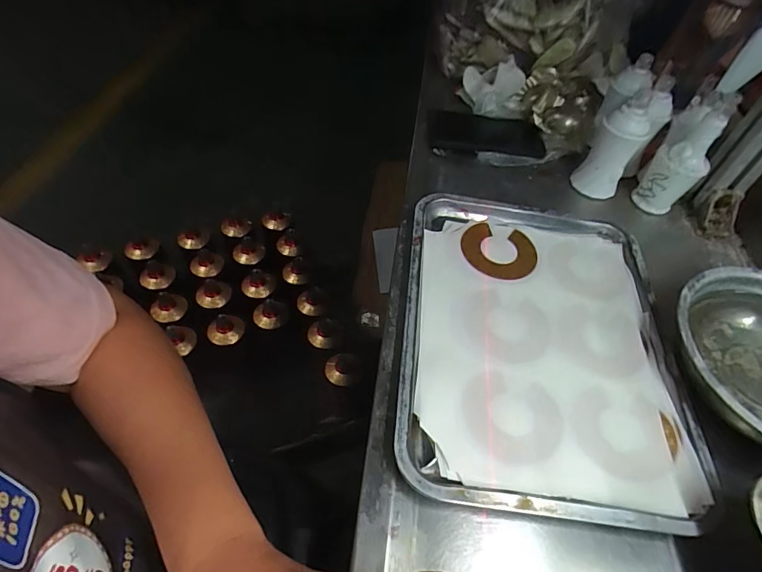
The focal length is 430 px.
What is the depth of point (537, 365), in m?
0.400
